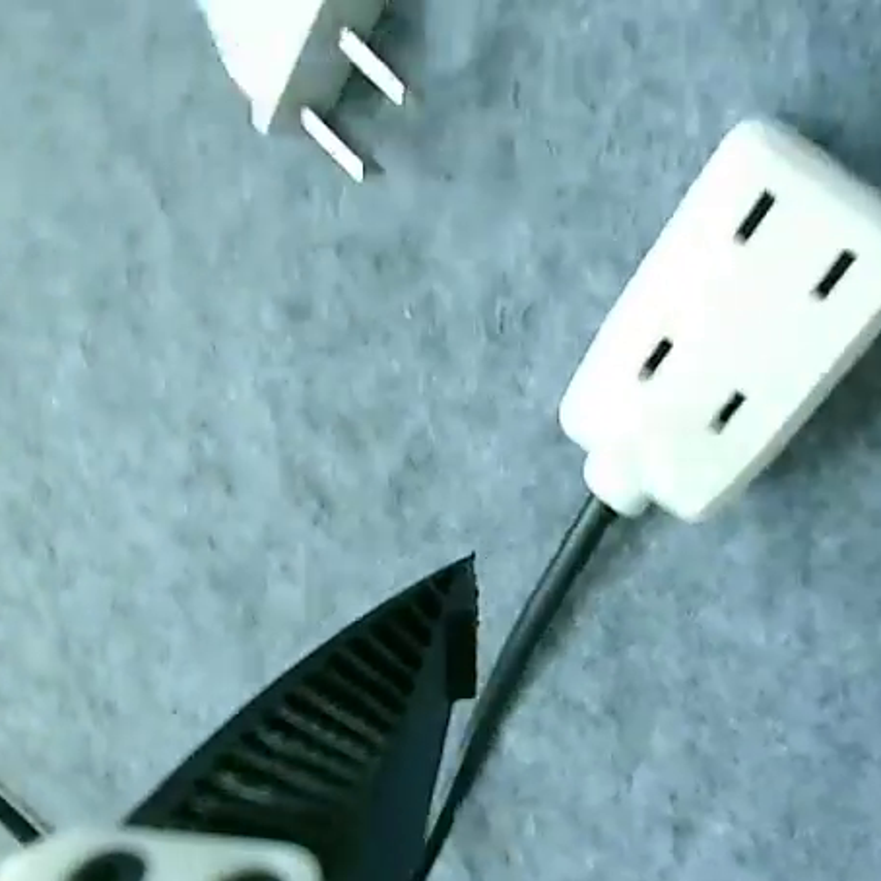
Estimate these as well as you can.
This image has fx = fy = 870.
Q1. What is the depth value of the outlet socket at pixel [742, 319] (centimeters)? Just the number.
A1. 11.4

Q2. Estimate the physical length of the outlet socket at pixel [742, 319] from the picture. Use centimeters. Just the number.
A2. 5.7

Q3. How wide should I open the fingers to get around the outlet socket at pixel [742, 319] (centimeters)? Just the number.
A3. 3.0

